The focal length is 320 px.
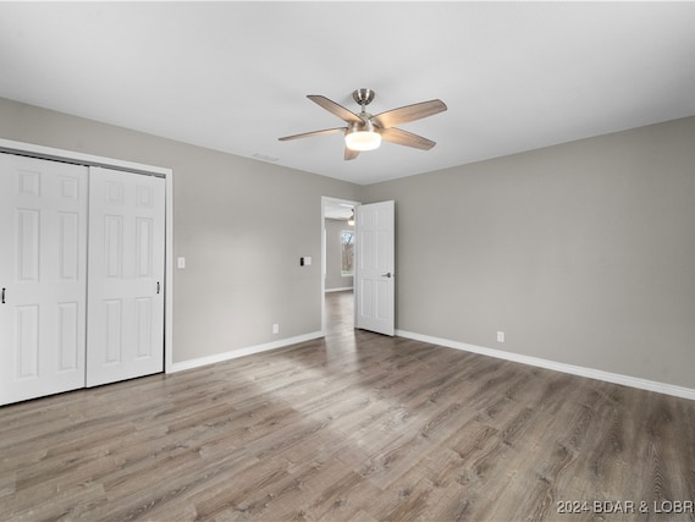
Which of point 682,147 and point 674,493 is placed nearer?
point 674,493

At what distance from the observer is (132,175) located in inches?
129

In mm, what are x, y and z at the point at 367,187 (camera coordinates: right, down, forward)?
(339, -1308, 5759)

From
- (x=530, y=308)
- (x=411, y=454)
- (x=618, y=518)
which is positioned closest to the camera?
(x=618, y=518)

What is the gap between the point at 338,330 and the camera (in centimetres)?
558

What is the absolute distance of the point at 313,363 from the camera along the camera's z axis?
12.7 feet

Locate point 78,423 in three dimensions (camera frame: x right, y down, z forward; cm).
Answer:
(-209, 126, 246)

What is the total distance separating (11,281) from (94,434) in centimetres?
152

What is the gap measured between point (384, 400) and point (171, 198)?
3048 mm

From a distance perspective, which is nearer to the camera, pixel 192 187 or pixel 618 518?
pixel 618 518

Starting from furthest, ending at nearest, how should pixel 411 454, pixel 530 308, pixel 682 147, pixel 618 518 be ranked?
pixel 530 308 > pixel 682 147 > pixel 411 454 > pixel 618 518

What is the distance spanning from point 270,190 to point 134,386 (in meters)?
2.76

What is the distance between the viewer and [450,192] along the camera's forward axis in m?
4.69

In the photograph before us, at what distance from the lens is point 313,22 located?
1792mm

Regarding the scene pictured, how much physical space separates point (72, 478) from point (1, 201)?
7.53 ft

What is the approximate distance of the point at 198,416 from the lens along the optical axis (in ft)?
8.53

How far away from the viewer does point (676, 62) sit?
86.1 inches

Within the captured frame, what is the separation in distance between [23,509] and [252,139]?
331 cm

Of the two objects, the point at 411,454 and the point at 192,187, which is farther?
the point at 192,187

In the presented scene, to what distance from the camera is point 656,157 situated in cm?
318

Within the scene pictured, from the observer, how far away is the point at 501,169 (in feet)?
13.7

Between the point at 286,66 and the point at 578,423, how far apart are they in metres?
3.45

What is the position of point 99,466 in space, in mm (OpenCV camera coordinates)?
(-1546, 1276, 1974)
